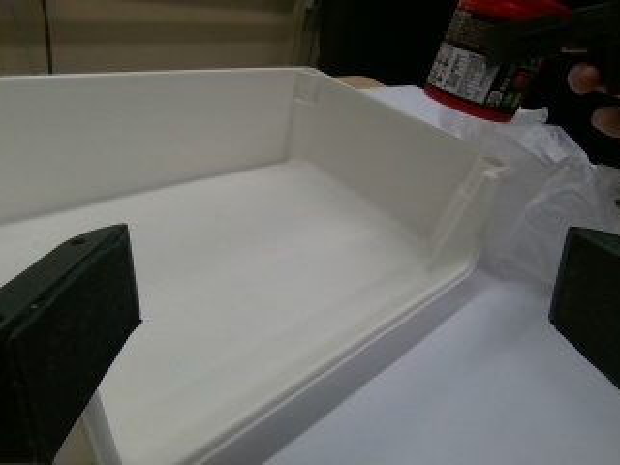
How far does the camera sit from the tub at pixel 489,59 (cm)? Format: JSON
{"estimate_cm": 25.4}

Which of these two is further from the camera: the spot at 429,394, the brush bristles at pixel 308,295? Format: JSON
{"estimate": null}

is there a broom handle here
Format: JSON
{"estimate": false}

